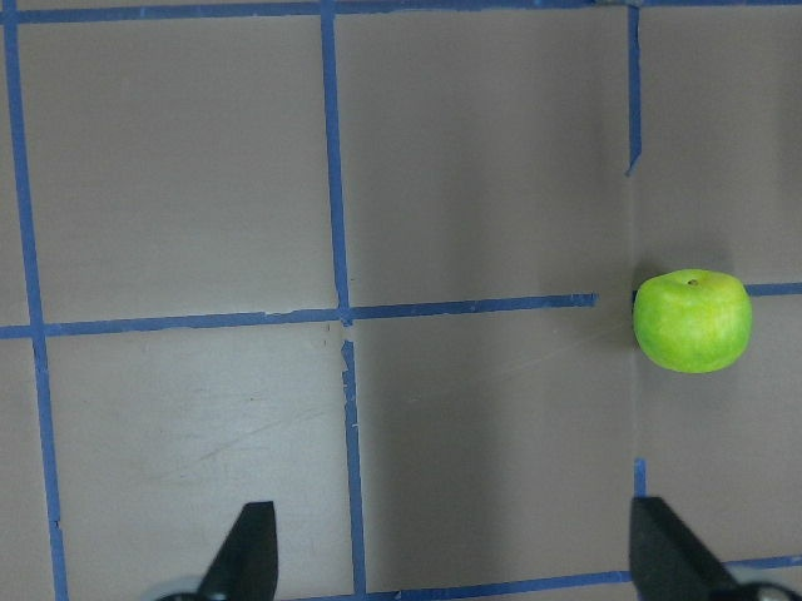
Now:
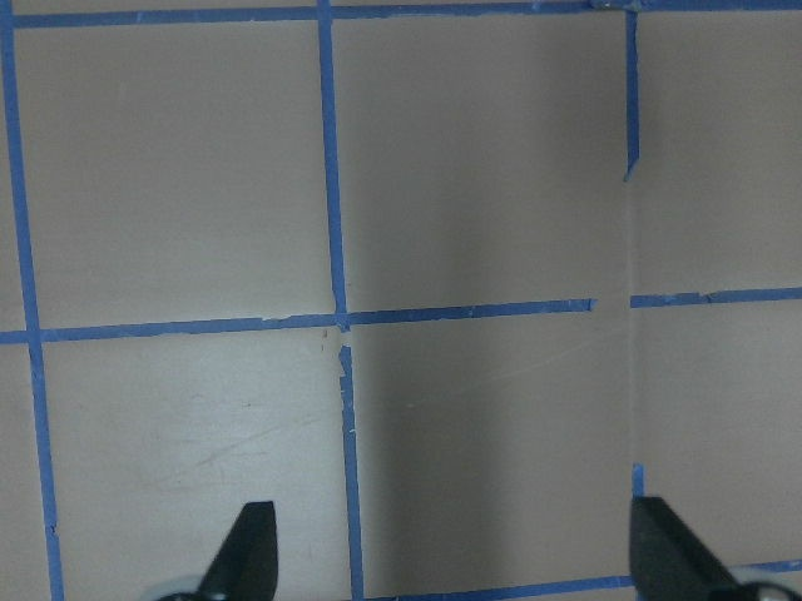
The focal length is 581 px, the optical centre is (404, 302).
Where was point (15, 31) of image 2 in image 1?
[19, 27]
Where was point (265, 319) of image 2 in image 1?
[267, 314]
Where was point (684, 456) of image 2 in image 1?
[686, 451]
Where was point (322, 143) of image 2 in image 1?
[325, 138]
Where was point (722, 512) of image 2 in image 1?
[724, 507]
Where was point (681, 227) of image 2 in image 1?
[683, 222]
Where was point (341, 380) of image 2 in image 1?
[344, 374]
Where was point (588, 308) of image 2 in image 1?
[590, 303]
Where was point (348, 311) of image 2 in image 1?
[351, 305]
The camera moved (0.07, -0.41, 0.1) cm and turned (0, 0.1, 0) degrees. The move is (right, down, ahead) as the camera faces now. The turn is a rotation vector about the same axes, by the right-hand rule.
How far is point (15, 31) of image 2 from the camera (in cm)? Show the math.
Same point in image 1: (19, 27)
Lens distortion: small
Without the rotation = (19, 27) rotated by (0, -0.1, 0) degrees = (18, 27)
Shift in y = 27 − 31 = -4 px, too small to triangulate
Depth by eye ≈ 43.2 cm
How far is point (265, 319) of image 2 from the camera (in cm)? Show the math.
Same point in image 1: (267, 314)
Lens distortion: small
Without the rotation = (267, 314) rotated by (0, -0.1, 0) degrees = (266, 314)
Shift in y = 314 − 319 = -5 px, too small to triangulate
Depth by eye ≈ 45.9 cm
